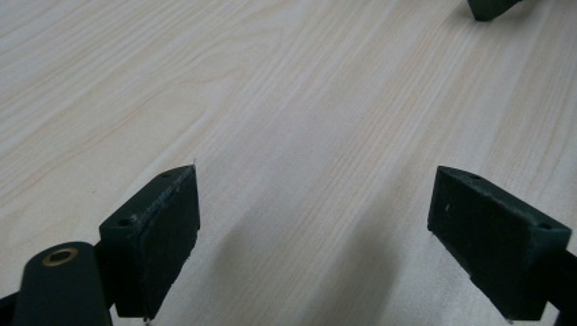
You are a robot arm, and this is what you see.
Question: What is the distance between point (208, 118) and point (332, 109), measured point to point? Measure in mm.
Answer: roughly 62 mm

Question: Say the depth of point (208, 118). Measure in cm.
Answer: 14.7 cm from the camera.

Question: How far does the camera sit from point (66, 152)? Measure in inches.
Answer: I'd say 5.5 in.

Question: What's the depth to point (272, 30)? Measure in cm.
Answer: It's about 17.6 cm away.

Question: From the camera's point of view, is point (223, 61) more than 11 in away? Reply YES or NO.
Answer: NO

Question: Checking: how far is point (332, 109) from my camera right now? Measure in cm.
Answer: That's 14.9 cm.

